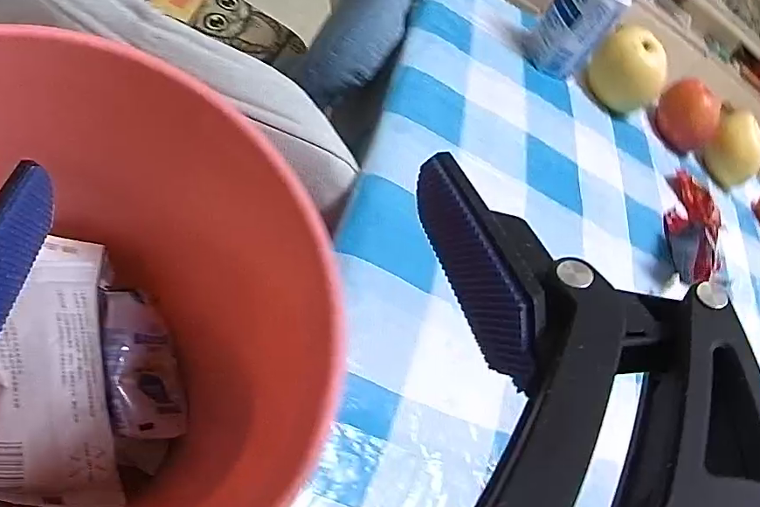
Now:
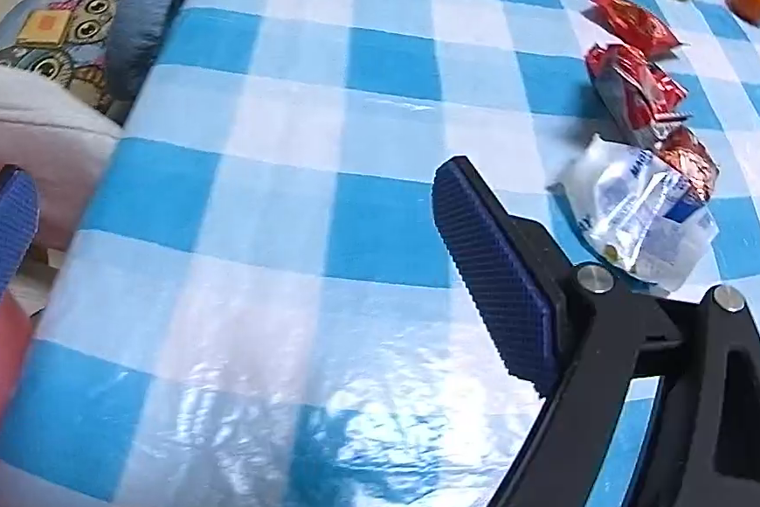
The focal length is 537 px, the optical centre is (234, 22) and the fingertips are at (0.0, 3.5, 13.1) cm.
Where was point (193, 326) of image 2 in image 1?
[430, 357]
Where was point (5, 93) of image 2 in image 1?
[271, 95]
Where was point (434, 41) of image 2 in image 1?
[577, 166]
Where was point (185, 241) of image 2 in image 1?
[425, 283]
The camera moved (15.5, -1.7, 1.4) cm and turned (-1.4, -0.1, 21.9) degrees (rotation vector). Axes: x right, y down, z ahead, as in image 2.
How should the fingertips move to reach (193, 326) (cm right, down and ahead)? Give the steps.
Same point in image 1: (430, 357)
Lens distortion: too large to triangulate
Depth by eye ≈ 18.6 cm
Right of the camera ≈ -1.6 cm
Down from the camera ≈ 11.9 cm
From the fingertips = (right, down, depth) - fingertips = (-1.6, 11.9, 18.6) - (0.0, 3.5, 13.1) = (-1.6, 8.4, 5.5) cm
Between the fingers? no
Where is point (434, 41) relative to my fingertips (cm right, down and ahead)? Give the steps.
Same point in image 1: (577, 166)
Lens distortion: too large to triangulate
Depth by eye ≈ 32.3 cm
Right of the camera ≈ 12.7 cm
Down from the camera ≈ 1.2 cm
From the fingertips = (right, down, depth) - fingertips = (12.7, 1.2, 32.3) - (0.0, 3.5, 13.1) = (12.7, -2.3, 19.2) cm
Between the fingers? no
